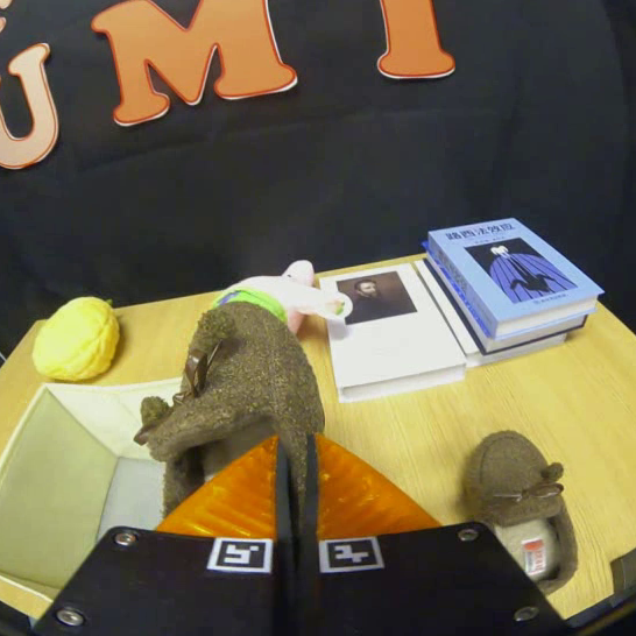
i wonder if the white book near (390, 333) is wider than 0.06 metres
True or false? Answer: true
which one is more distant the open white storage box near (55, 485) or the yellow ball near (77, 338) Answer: the yellow ball
